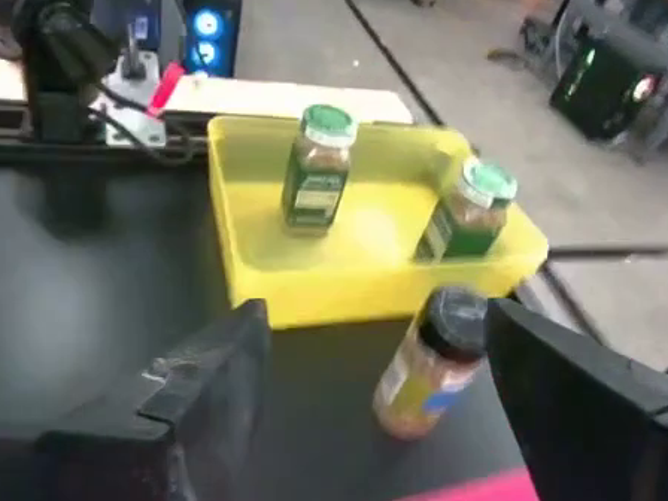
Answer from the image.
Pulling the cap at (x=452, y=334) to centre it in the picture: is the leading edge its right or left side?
left
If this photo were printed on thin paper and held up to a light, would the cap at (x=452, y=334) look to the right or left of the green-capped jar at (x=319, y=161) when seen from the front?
right
